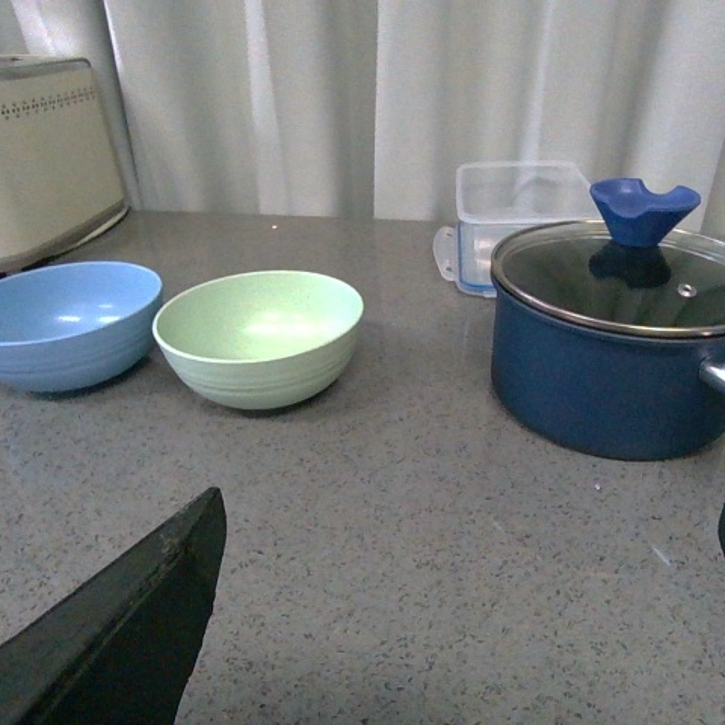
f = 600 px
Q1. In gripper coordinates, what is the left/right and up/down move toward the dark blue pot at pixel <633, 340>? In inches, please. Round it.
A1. 4 right, 3 down

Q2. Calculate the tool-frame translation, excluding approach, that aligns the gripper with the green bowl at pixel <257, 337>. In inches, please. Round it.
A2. 5 left, 5 down

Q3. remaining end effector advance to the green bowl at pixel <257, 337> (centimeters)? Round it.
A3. 32

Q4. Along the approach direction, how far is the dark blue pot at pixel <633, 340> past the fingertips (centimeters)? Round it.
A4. 19

